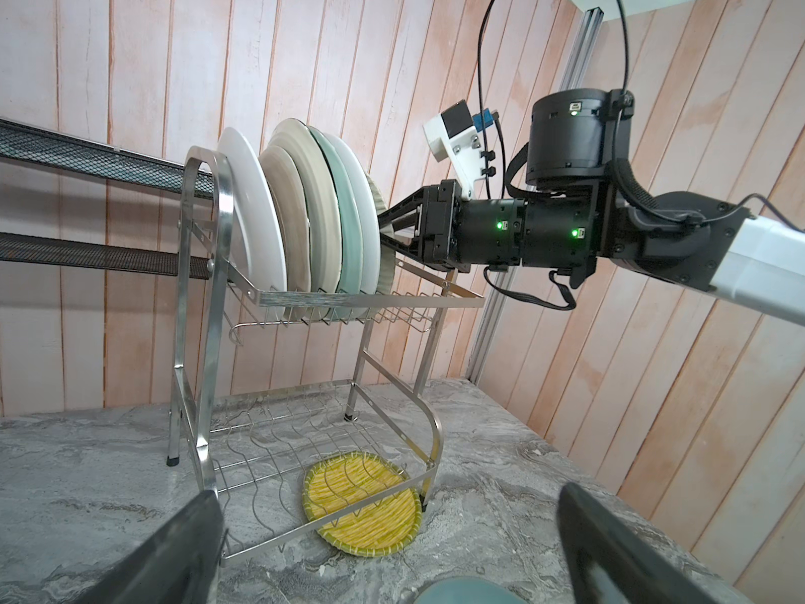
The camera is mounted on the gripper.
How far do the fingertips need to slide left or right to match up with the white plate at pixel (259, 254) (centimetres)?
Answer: Left: 10.8 centimetres
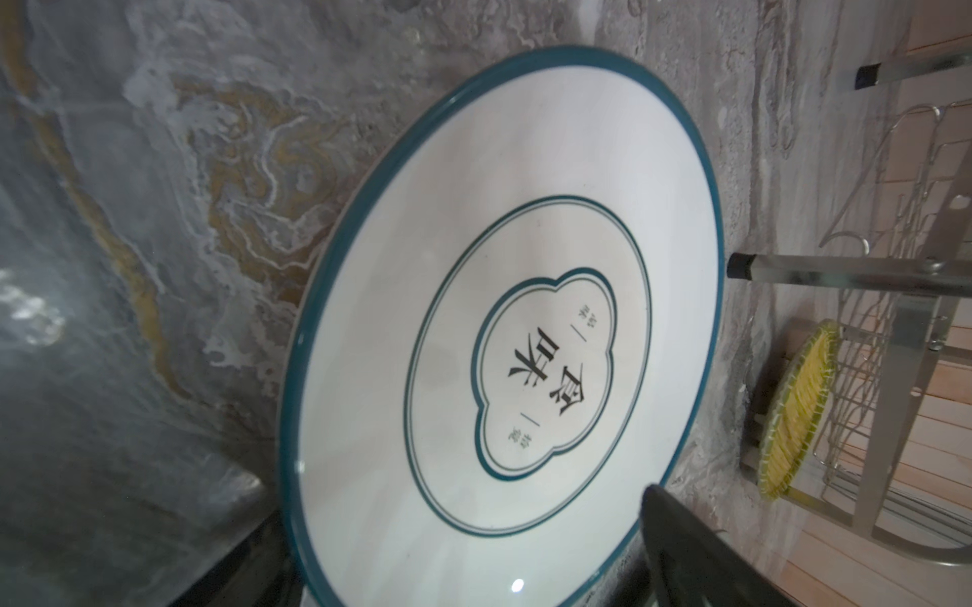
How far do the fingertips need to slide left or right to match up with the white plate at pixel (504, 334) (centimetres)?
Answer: Right: 1.1 centimetres
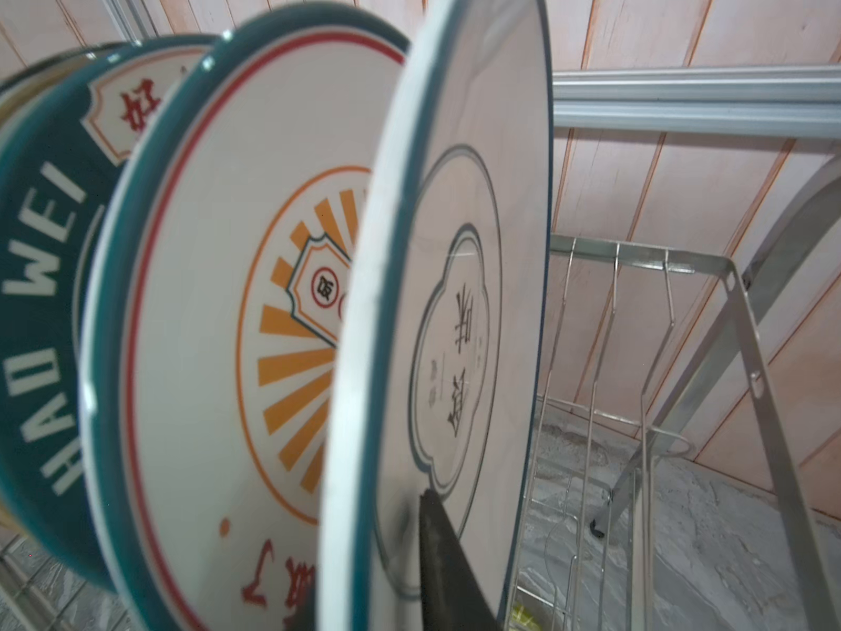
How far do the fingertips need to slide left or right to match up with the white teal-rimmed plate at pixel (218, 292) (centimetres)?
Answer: Left: 3.7 centimetres
